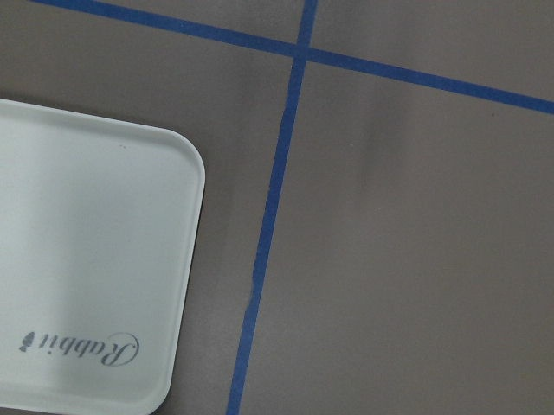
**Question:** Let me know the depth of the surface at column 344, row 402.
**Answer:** About 32.7 cm.

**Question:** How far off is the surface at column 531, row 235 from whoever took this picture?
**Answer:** About 33.0 cm.

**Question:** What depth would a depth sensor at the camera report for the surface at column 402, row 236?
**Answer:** About 32.3 cm.

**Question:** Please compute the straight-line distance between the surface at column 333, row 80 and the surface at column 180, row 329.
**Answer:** About 22.8 cm.

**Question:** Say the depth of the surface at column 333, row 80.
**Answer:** About 31.1 cm.

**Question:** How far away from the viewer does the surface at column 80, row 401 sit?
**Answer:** About 30.6 cm.

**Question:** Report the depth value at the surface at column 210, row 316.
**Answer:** About 31.4 cm.

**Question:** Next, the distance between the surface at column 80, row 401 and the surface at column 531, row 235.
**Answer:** About 38.4 cm.

